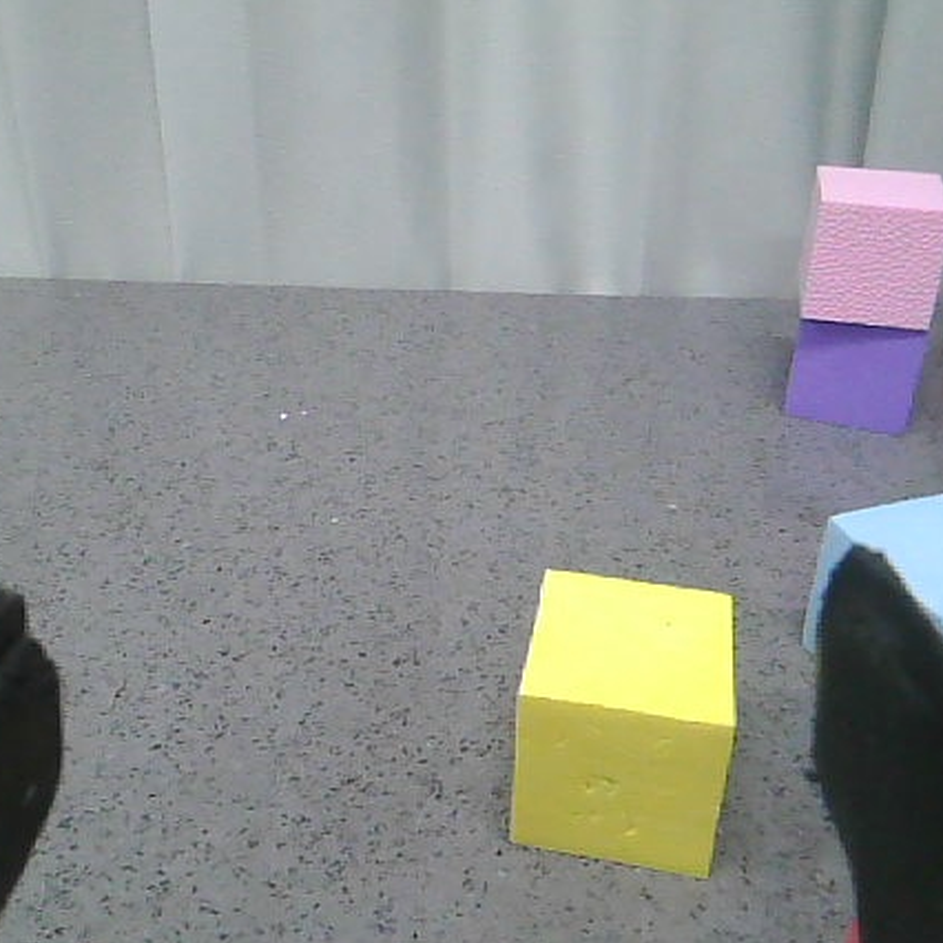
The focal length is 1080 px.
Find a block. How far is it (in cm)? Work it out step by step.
Pixel: (627, 700)
Opposite edges: (602, 858), (648, 585)
Size in pixels = √((648 - 602)² + (858 - 585)²) = 277 px
Actual size ≈ 8.3 cm
Distance from the camera = focal length × actual size / size in pixels = 1080 × 8.3 / 277 = 32.4 cm
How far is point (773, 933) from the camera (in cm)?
31.0
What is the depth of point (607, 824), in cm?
32.2
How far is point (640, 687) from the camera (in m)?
0.31
